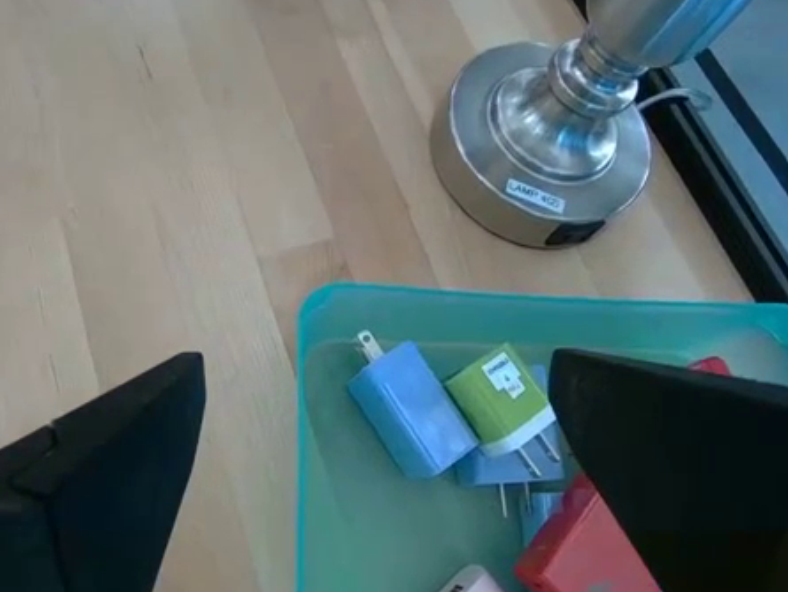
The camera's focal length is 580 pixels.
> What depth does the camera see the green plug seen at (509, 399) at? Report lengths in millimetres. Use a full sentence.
The distance between the lens and the green plug seen at (509, 399) is 245 mm.
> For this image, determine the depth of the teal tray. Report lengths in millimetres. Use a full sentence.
From the lens, the teal tray is about 281 mm away.
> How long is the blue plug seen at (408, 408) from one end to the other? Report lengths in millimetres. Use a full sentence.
The estimate for the length of the blue plug seen at (408, 408) is 73 mm.
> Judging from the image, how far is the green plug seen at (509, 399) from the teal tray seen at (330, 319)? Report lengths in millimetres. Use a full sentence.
As the crow flies, the green plug seen at (509, 399) to the teal tray is 90 mm.
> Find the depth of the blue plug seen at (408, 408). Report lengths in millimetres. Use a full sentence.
From the lens, the blue plug seen at (408, 408) is about 252 mm away.
